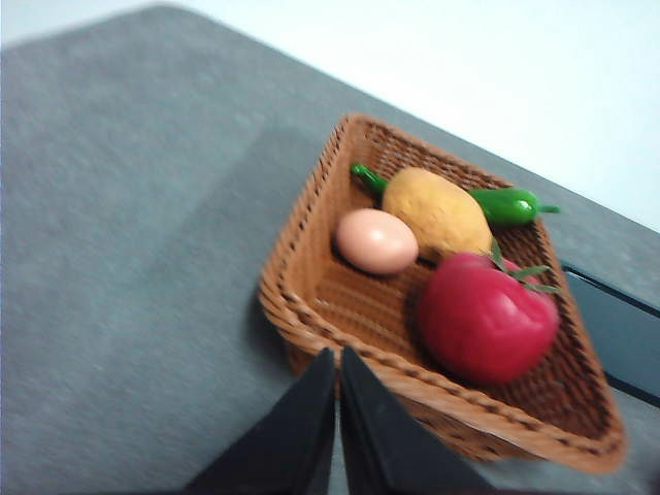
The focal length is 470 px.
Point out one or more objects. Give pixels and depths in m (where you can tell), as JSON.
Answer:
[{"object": "orange fruit", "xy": [437, 210], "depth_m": 0.342}, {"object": "green pepper", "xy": [503, 204], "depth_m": 0.395}, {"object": "wicker basket", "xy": [310, 298]}, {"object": "pale egg", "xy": [376, 239], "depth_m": 0.310}, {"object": "tomato", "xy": [486, 321], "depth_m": 0.246}]

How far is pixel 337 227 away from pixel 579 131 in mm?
554

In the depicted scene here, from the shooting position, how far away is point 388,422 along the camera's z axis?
84mm

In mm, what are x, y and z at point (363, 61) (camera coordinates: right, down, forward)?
(37, -270, 679)

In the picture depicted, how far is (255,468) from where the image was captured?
2.82 inches

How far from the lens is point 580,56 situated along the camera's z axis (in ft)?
2.113

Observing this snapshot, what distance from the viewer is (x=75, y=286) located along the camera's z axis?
0.241 meters

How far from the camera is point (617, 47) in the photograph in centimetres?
63.3

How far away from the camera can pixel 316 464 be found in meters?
0.090

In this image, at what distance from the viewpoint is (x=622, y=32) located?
622 mm

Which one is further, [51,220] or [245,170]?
[245,170]

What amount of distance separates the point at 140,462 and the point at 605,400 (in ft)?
0.739

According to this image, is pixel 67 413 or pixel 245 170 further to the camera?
pixel 245 170

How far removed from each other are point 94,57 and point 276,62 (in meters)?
0.262

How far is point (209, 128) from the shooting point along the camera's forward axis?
0.421 m

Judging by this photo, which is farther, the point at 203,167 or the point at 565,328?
the point at 203,167

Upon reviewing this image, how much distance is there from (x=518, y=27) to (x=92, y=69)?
1.724 feet

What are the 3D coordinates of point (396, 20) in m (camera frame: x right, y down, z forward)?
(0.080, -0.312, 0.643)
